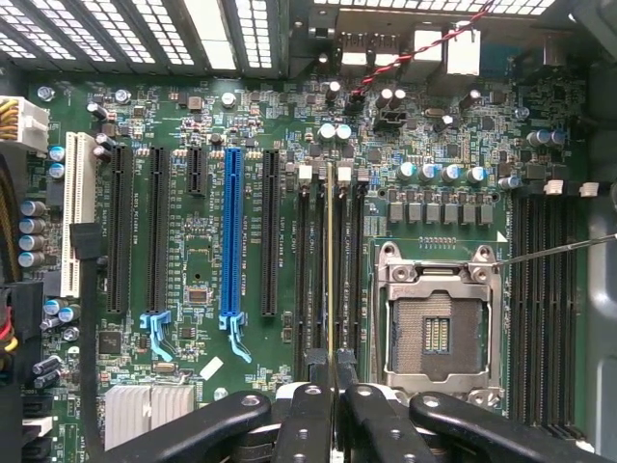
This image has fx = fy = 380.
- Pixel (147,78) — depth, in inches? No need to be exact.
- 8 in
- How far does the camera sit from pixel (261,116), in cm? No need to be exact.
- 21 cm
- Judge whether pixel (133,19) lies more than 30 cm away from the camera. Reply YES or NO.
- NO
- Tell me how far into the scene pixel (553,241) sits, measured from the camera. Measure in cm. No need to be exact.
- 22 cm
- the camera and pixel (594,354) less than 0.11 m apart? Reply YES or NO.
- NO
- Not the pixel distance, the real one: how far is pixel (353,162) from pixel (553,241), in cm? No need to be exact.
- 13 cm
